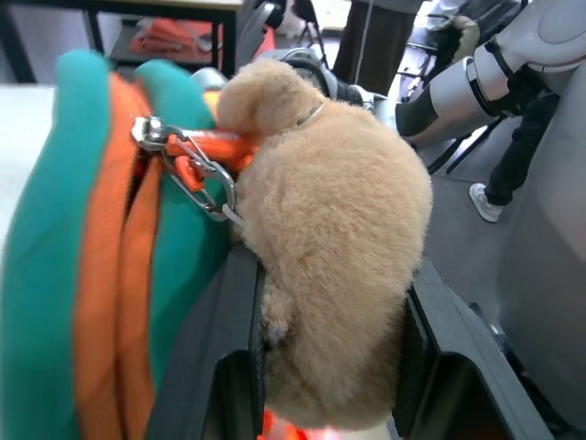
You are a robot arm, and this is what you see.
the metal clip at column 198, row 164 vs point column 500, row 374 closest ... Point column 500, row 374.
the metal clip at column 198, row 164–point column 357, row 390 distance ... 6.5 cm.
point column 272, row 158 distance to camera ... 8.5 cm.
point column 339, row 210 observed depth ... 7.3 cm.
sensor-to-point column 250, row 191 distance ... 8.7 cm.
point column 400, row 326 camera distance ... 7.2 cm.
